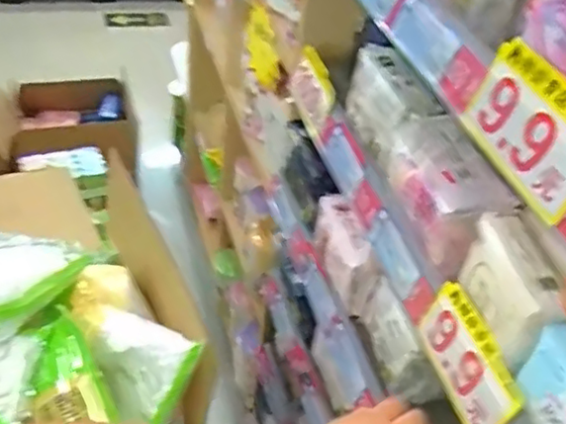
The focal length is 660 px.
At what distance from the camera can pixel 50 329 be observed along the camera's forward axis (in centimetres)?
84.5

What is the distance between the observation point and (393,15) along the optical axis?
0.576 metres

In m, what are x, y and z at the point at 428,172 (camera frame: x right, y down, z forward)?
(0.123, -0.033, 0.560)

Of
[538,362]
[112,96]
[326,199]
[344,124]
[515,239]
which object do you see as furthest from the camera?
[112,96]

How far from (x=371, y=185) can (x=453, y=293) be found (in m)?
0.162

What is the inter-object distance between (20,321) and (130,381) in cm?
15.9

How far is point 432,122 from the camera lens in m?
0.602

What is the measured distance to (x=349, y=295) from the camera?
0.800 m

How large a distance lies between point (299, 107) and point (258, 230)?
1.454 feet

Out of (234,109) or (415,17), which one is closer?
(415,17)

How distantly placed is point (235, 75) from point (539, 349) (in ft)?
3.116

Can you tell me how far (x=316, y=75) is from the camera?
0.802 metres

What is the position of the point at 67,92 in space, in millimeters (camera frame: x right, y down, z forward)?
(-679, -377, 2075)

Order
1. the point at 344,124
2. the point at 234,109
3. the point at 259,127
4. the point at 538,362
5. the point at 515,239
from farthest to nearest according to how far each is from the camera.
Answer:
the point at 234,109 → the point at 259,127 → the point at 344,124 → the point at 515,239 → the point at 538,362

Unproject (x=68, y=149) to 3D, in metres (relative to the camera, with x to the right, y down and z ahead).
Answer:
(-0.582, -0.169, 1.784)

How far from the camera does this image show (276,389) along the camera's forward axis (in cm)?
123.2

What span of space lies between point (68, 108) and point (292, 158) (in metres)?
1.413

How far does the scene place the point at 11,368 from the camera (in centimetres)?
82.3

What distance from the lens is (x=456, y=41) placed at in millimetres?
493

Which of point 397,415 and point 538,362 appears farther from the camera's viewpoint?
point 397,415

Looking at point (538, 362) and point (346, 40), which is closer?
point (538, 362)

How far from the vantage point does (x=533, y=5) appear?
43.3cm

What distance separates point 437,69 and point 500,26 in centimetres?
5.3
